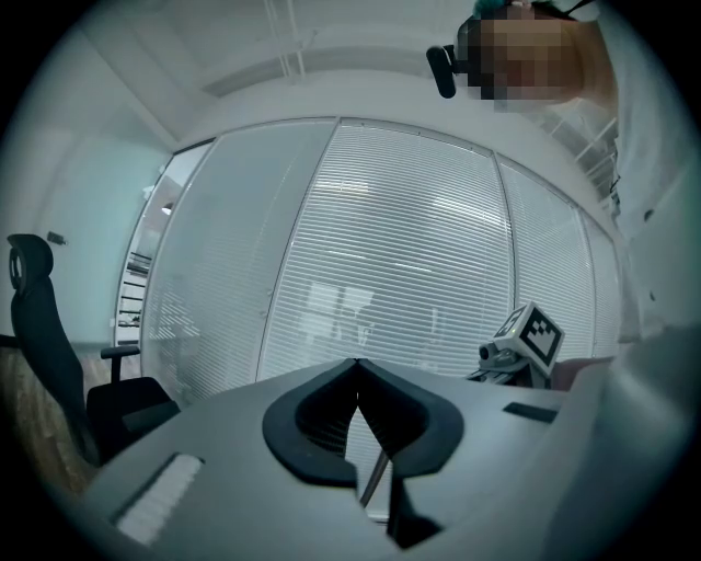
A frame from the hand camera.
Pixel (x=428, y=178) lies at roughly 76 cm from the camera.
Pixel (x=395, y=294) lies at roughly 66 cm from the camera.
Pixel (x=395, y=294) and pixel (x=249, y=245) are 73 cm apart.
